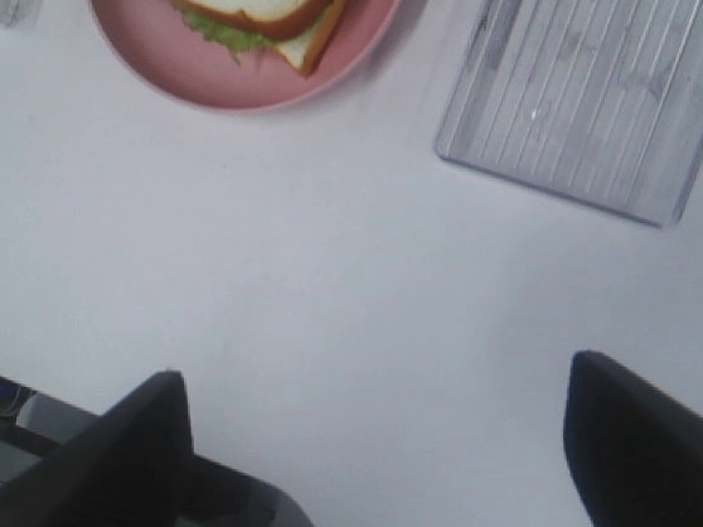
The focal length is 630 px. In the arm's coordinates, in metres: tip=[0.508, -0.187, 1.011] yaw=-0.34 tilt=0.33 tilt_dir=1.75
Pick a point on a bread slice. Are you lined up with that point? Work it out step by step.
Bread slice: pixel (274, 0)
Spot straight below the gripper: (428, 258)
Error right in the image ≈ -0.083 m
Error up in the image ≈ 0.142 m
Image right, in the arm's axes = (cos(yaw), sin(yaw)) = (cos(-0.34), sin(-0.34)) = (0.943, -0.333)
Image up, in the arm's axes = (-sin(yaw), cos(yaw)) = (0.333, 0.943)
Move = error right · image right + error up · image up = -0.083 · (0.943, -0.333) + 0.142 · (0.333, 0.943) = (-0.031, 0.162) m
Goal = tip + move = (0.508, -0.187) + (-0.031, 0.162) = (0.477, -0.025) m
Distance to move = √((-0.031)² + 0.162²) = 0.165 m
Lined up (within 0.02 m)? 0.165 ≥ 0.02, so no
